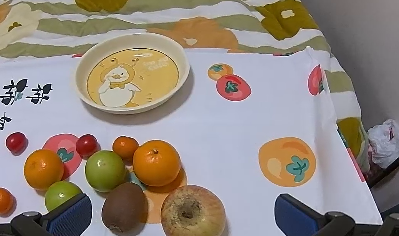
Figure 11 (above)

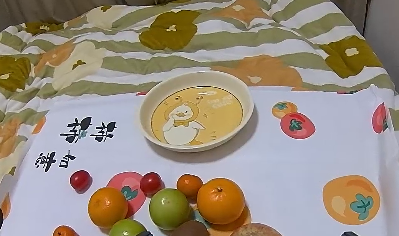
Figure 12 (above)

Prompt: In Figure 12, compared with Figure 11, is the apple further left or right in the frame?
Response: right

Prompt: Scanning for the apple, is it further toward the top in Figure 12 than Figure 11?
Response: no

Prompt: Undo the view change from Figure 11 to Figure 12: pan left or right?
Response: right

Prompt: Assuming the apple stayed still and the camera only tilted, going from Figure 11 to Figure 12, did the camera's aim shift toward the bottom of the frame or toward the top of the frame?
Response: toward the top of the frame

